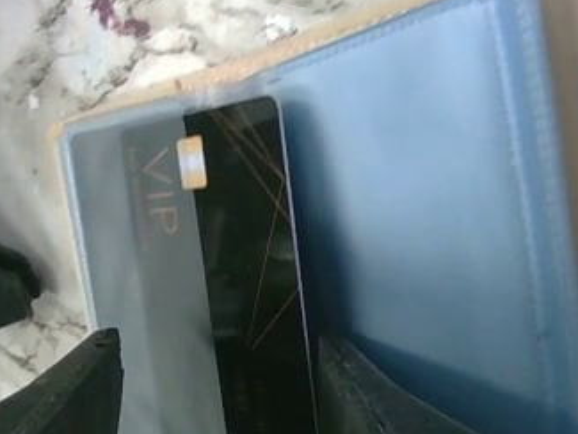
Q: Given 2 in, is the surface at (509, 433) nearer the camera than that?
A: No
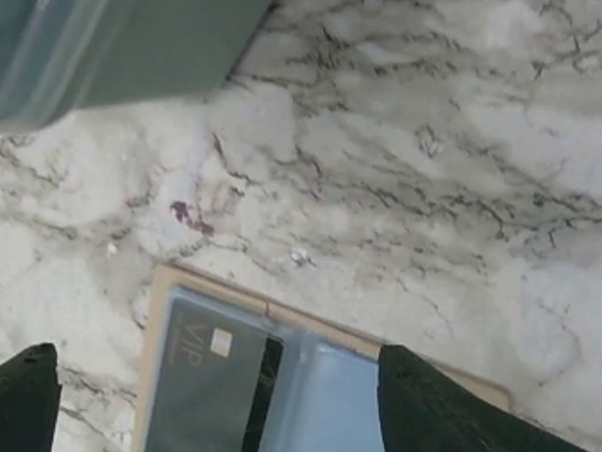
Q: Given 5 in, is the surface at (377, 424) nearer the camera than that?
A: No
